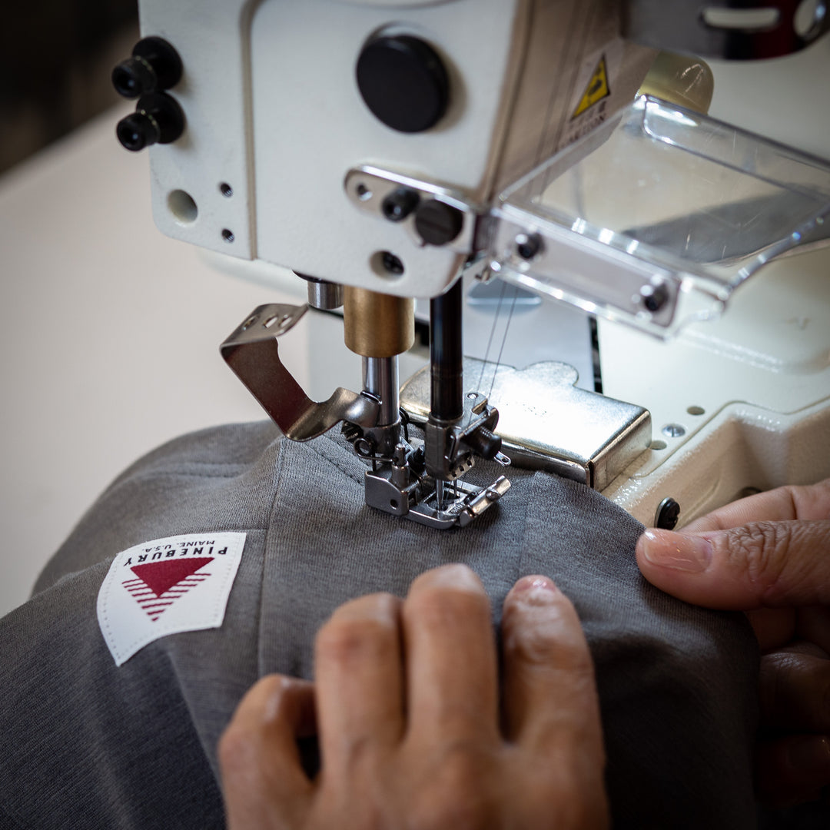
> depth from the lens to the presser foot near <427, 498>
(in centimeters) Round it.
37 centimeters
